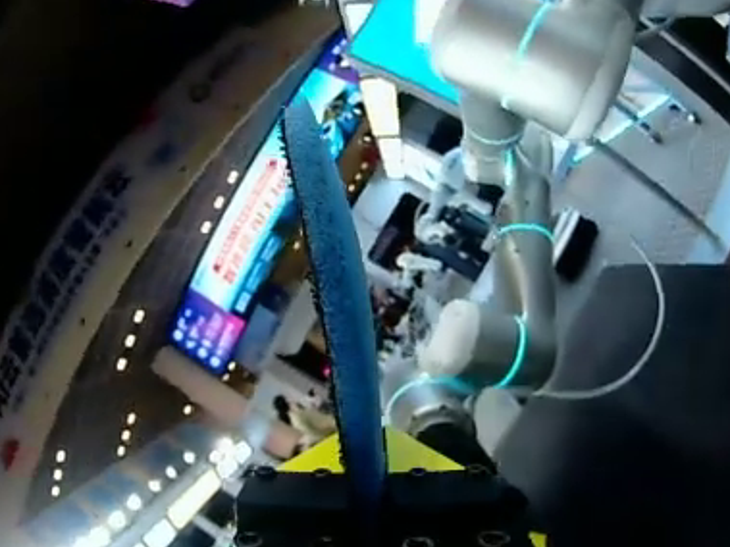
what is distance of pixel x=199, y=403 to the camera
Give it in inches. Looks like 246.7 in.
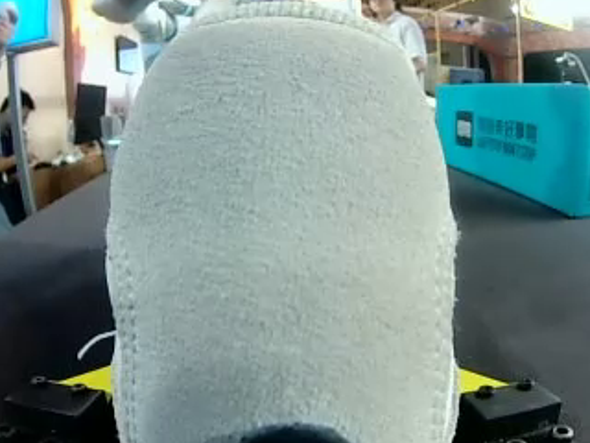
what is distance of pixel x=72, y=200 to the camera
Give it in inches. Looks like 20.5 in.
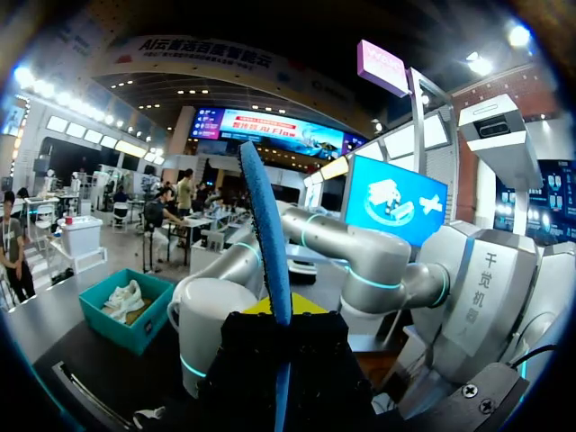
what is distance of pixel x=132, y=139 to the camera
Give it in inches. Looks like 178.4 in.
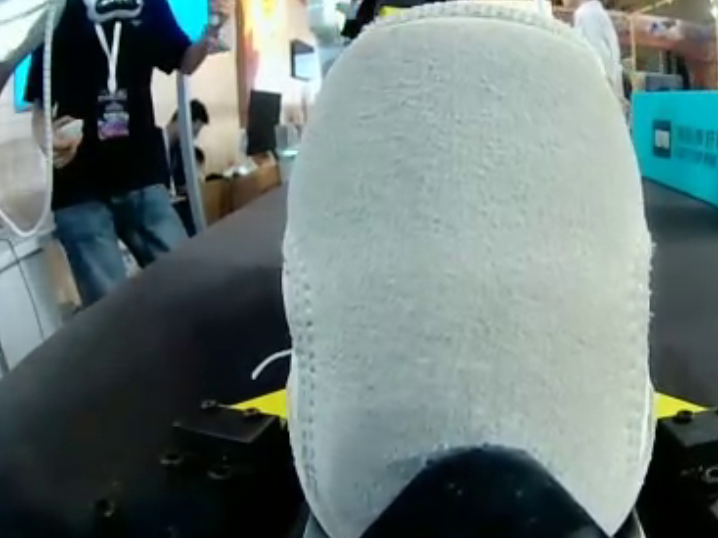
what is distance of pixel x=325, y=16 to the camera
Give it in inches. Looks like 46.9 in.
